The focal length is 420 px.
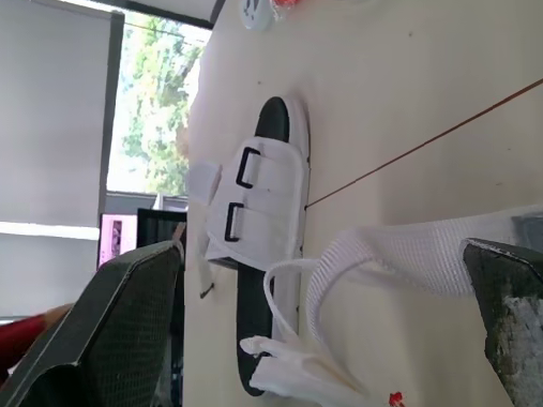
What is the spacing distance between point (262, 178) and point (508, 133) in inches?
8.02

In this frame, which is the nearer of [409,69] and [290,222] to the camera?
[409,69]

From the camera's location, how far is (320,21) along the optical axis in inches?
13.83

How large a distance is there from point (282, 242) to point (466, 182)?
7.32 inches

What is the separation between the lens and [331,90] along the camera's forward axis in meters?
0.323

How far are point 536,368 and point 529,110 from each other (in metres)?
0.124

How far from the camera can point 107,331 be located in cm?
6.5

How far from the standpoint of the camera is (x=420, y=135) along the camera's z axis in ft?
0.722

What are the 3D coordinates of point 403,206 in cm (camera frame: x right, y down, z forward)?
(7.2, 0.2, 22.6)

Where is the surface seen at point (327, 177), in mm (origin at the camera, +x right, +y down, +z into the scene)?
(42, -19, 317)

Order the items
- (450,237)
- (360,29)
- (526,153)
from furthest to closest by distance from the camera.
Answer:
(360,29) > (526,153) > (450,237)

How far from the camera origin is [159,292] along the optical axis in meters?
0.087

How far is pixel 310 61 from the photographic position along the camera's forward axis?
1.197ft

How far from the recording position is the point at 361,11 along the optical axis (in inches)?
11.33

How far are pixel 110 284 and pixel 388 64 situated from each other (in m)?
0.229

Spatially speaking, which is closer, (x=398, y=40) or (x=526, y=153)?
(x=526, y=153)

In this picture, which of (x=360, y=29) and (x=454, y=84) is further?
(x=360, y=29)

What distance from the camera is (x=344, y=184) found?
11.46 inches

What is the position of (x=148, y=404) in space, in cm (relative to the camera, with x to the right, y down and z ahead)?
(-2.3, 3.8, 7.8)

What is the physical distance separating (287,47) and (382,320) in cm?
29.1

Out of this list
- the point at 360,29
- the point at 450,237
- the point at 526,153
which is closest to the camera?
the point at 450,237

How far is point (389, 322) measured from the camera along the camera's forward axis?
225 millimetres

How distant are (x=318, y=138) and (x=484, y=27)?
16.4cm
